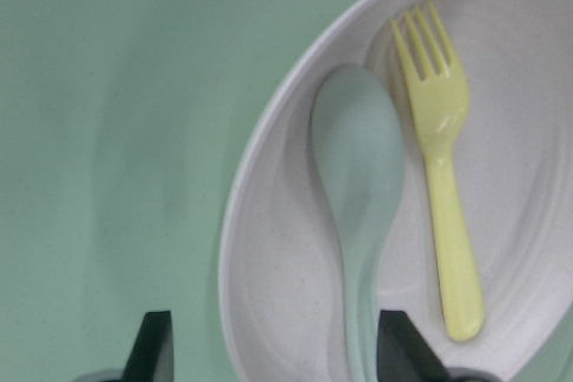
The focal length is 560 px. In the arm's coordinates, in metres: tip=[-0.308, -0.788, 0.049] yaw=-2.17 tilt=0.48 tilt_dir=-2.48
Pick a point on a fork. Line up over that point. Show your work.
Fork: at (431, 64)
Where the gripper would land: (230, 292)
Error right in the image: about 0.079 m
Error up in the image: about 0.070 m
Image right, in the arm's axes = (cos(yaw), sin(yaw)) = (cos(-2.17), sin(-2.17)) = (-0.564, -0.826)
Image up, in the arm's axes = (-sin(yaw), cos(yaw)) = (0.826, -0.564)
Move = error right * image right + error up * image up = 0.079 * (-0.564, -0.826) + 0.070 * (0.826, -0.564) = (0.013, -0.105) m
New position = tip + move = (-0.308, -0.788) + (0.013, -0.105) = (-0.295, -0.893) m
Distance to move = sqrt(0.013^2 + (-0.105)^2) = 0.106 m
Lined up before the move (within 0.02 m)? 0.106 >= 0.02, so no
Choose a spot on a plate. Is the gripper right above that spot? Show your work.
Plate: at (526, 24)
Where the gripper would land: (230, 292)
Error right in the image: about 0.129 m
Error up in the image: about 0.082 m
Image right, in the arm's axes = (cos(yaw), sin(yaw)) = (cos(-2.17), sin(-2.17)) = (-0.564, -0.826)
Image up, in the arm's axes = (-sin(yaw), cos(yaw)) = (0.826, -0.564)
Move = error right * image right + error up * image up = 0.129 * (-0.564, -0.826) + 0.082 * (0.826, -0.564) = (-0.005, -0.153) m
New position = tip + move = (-0.308, -0.788) + (-0.005, -0.153) = (-0.313, -0.941) m
Distance to move = sqrt((-0.005)^2 + (-0.153)^2) = 0.153 m
Lined up (within 0.02 m)? 0.153 >= 0.02, so no
